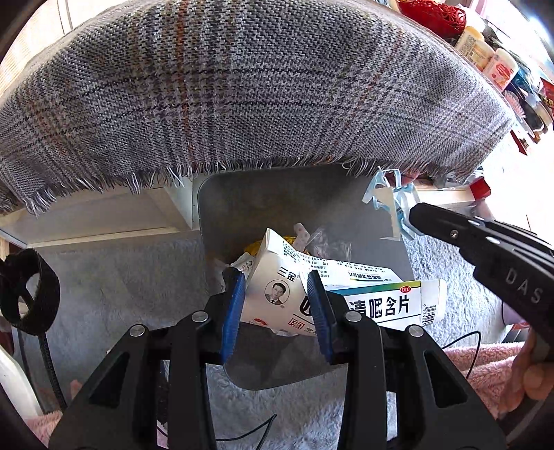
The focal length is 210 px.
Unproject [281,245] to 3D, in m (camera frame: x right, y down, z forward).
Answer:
(0.002, 0.013, 0.123)

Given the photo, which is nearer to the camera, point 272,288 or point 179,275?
point 272,288

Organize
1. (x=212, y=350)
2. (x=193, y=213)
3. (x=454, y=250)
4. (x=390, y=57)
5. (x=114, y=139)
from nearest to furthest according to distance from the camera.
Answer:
1. (x=212, y=350)
2. (x=390, y=57)
3. (x=114, y=139)
4. (x=193, y=213)
5. (x=454, y=250)

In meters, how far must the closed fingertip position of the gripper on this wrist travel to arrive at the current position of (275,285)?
0.02

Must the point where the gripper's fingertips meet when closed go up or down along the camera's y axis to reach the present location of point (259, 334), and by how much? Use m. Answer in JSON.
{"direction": "down", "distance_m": 0.051}

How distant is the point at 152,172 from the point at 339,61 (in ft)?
0.55

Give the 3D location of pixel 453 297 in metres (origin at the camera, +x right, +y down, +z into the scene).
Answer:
(0.493, 0.208, 0.417)

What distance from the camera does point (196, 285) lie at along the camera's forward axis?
36.1 cm

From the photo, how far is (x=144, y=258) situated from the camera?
0.36 meters

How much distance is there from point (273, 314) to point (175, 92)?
14.4 centimetres

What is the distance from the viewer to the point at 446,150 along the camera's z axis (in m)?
0.19

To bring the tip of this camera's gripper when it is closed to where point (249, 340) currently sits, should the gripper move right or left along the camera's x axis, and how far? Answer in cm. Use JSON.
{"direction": "left", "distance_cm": 2.1}

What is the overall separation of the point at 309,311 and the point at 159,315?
1.126 ft

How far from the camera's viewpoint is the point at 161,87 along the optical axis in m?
0.09

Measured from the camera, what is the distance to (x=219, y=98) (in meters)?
0.11

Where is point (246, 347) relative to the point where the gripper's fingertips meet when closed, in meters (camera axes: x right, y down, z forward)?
(-0.023, 0.059, 0.010)

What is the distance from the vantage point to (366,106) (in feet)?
0.44

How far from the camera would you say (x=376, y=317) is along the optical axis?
11.9cm

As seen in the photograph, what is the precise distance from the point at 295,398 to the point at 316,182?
388mm

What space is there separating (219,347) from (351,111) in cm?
16.5

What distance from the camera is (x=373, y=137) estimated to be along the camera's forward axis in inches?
6.61

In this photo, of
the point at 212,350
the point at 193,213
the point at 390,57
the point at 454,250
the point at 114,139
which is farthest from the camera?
the point at 454,250

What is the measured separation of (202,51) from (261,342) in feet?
0.63

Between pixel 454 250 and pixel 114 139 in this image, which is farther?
pixel 454 250

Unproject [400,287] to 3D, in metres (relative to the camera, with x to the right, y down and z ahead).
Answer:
(0.085, 0.045, 0.125)

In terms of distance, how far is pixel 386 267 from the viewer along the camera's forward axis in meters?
0.18
